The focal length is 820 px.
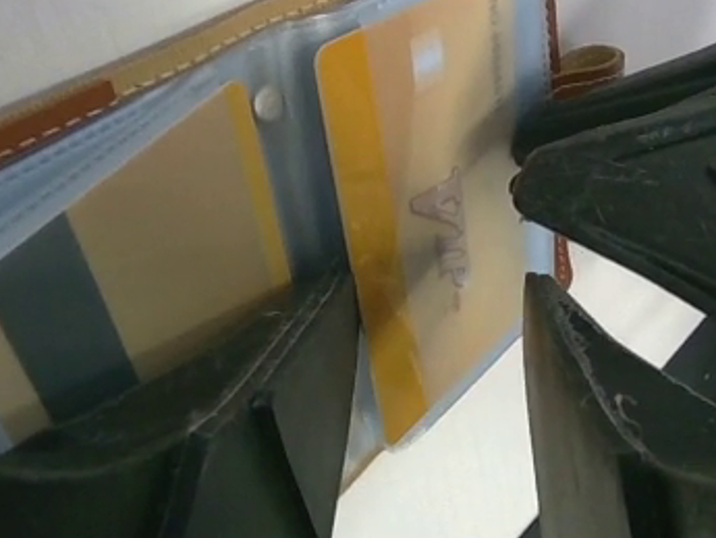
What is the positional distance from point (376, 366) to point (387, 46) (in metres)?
0.062

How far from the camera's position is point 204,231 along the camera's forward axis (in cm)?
12.6

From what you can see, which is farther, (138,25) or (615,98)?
(615,98)

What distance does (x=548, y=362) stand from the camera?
0.334 feet

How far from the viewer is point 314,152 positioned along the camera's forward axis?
0.134 meters

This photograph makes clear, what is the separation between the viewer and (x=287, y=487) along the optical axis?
103mm

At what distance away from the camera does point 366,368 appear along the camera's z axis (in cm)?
15.9

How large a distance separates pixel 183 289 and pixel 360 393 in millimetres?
48

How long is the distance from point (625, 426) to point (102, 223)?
0.245ft

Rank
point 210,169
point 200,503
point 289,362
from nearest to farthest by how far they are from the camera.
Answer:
1. point 200,503
2. point 289,362
3. point 210,169

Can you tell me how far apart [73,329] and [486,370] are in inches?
4.18

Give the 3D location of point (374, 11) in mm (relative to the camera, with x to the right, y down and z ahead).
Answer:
(3, -43, 132)

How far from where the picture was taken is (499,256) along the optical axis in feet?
0.591

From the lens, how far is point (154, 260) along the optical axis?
12.3cm

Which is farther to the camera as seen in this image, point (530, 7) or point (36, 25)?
point (530, 7)

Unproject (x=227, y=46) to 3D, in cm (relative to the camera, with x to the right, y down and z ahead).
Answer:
(-1.9, -3.3, 12.0)

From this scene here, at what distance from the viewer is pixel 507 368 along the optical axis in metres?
0.216

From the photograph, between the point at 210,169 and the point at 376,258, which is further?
the point at 376,258

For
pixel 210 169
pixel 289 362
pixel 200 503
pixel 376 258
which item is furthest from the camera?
pixel 376 258

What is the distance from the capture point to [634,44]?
0.674 ft

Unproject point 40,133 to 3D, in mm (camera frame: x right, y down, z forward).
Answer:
(-40, -17, 107)

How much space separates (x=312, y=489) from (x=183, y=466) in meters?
0.049

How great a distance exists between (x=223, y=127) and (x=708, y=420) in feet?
0.255
